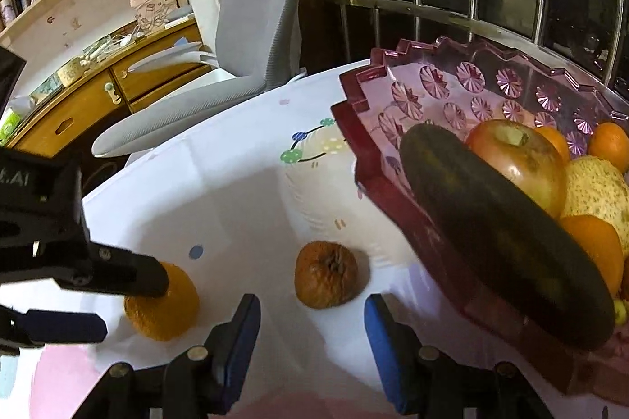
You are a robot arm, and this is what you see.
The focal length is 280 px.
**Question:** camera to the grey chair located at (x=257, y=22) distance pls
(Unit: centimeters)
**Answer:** It's 38.5 cm away.

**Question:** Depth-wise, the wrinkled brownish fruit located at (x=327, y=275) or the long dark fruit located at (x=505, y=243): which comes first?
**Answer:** the long dark fruit

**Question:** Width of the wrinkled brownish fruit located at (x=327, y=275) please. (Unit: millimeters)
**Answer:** About 29 mm.

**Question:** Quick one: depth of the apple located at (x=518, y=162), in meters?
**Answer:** Depth: 0.090 m.

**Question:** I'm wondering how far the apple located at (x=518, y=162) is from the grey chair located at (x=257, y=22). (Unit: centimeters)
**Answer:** Around 48.6 cm, point to point.

